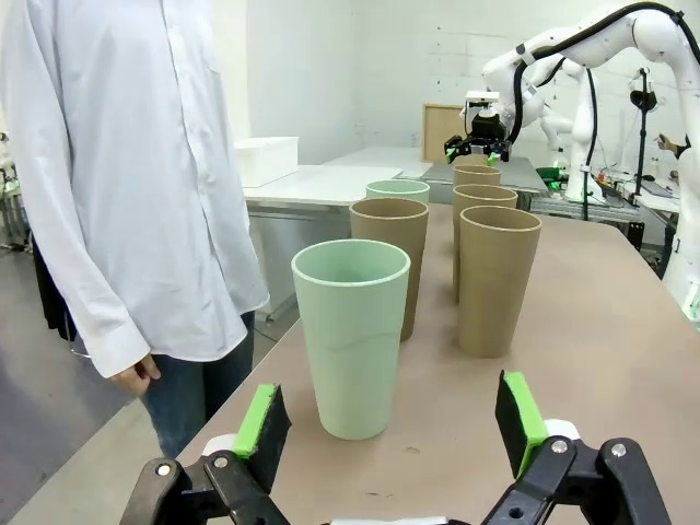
Prompt: From where the camera sits, does the spot at pixel (412,299) lie nearer than the spot at pixel (534,147)? (yes/no)
Response: yes

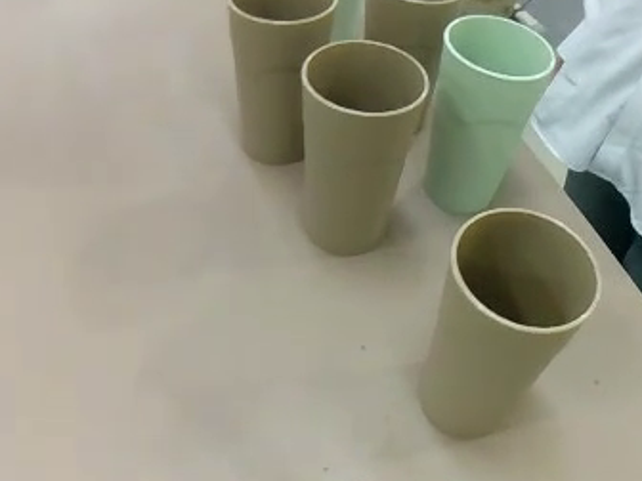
Prompt: From where the camera sits, does the spot at pixel (457,167) lie nearer than the spot at pixel (371,178)? (yes/no)
Response: no

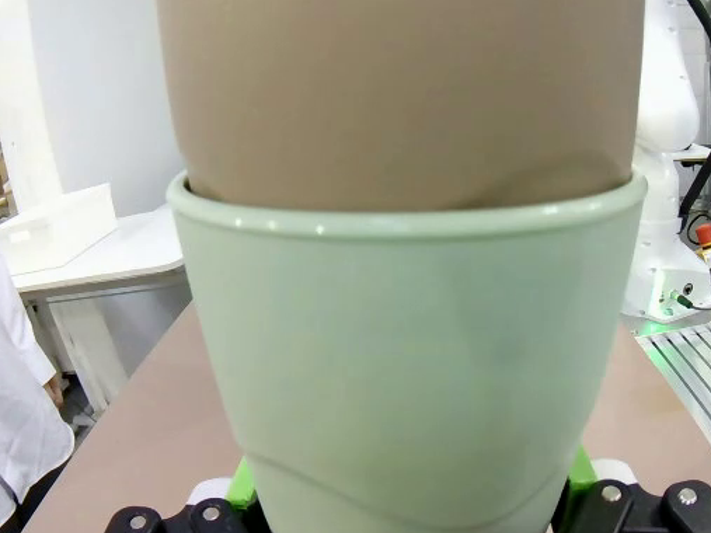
Prompt: From where the camera sits, does the spot at pixel (640,277) lie nearer than the spot at pixel (607,448)? (yes/no)
Response: no

